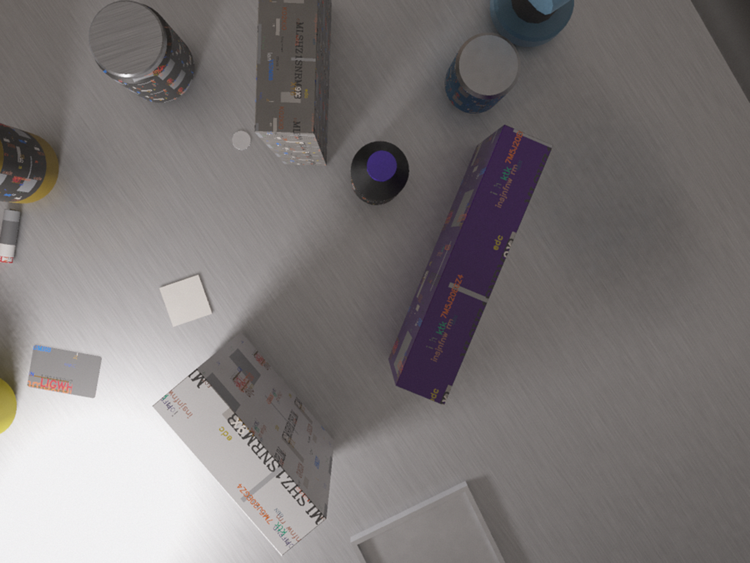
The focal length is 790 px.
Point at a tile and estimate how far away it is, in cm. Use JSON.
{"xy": [185, 300], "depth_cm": 99.3}
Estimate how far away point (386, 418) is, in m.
1.011
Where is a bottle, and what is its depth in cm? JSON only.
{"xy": [379, 172], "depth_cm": 80.2}
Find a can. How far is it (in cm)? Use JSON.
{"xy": [482, 72], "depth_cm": 88.1}
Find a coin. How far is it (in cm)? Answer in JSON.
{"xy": [241, 140], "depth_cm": 98.5}
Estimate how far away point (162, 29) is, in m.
0.835
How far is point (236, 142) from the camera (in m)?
0.985
